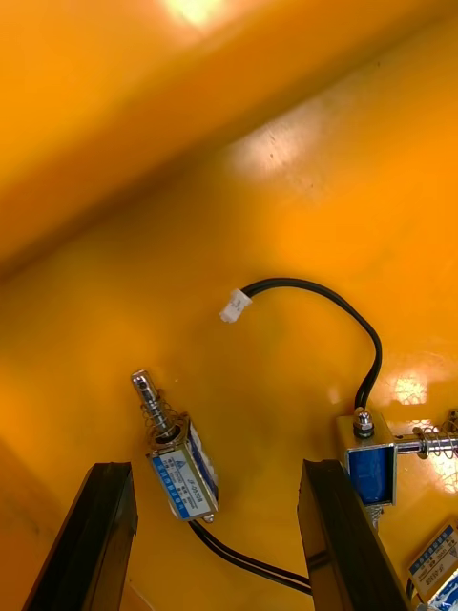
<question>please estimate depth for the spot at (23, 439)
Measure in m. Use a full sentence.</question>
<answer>The spot at (23, 439) sits 0.127 m from the camera.</answer>
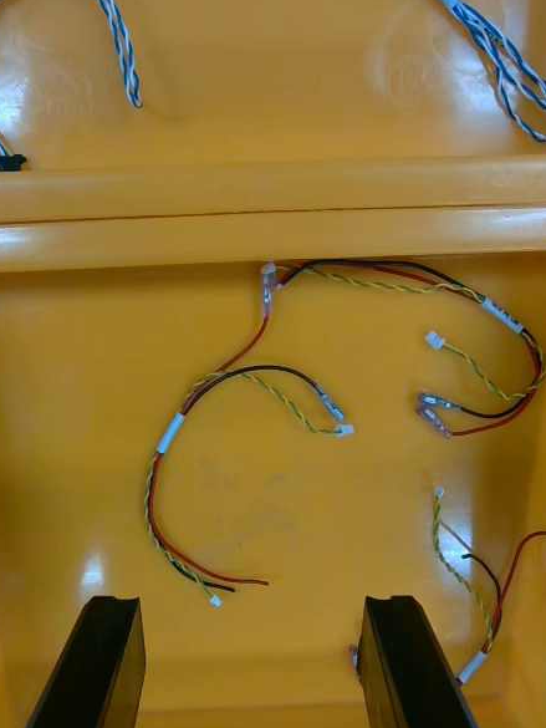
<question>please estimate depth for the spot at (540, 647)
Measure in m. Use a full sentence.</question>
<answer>The spot at (540, 647) sits 0.271 m from the camera.</answer>
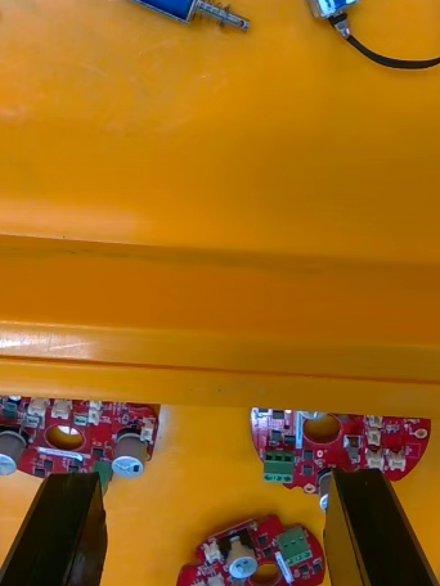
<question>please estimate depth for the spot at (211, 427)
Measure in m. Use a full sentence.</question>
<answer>The spot at (211, 427) sits 0.276 m from the camera.</answer>
